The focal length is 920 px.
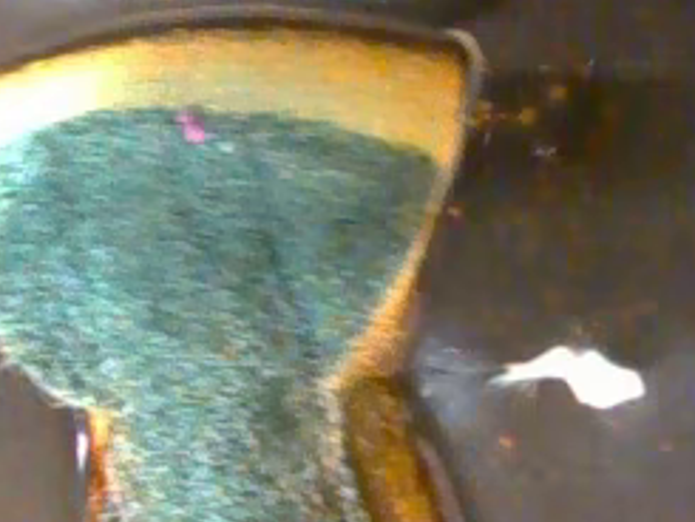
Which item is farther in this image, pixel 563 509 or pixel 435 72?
pixel 563 509

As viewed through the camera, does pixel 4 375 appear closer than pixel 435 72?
No

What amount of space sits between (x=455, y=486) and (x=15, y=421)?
6.3cm

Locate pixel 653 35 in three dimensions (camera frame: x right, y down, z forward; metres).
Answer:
(0.035, -0.026, 0.106)

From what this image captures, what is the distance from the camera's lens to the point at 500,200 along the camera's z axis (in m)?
0.114

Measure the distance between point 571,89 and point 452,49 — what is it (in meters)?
0.015

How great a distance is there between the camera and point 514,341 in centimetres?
12.1

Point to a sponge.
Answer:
(214,279)

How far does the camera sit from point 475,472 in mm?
129

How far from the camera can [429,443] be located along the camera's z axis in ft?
0.421

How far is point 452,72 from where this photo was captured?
10.8cm

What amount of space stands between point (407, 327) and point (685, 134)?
0.041 metres

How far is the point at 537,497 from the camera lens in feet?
0.427

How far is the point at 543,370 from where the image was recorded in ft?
0.402

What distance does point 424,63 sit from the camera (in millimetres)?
107

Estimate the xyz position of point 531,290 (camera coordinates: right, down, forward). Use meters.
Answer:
(0.023, 0.004, 0.118)

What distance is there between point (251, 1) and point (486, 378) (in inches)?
2.25
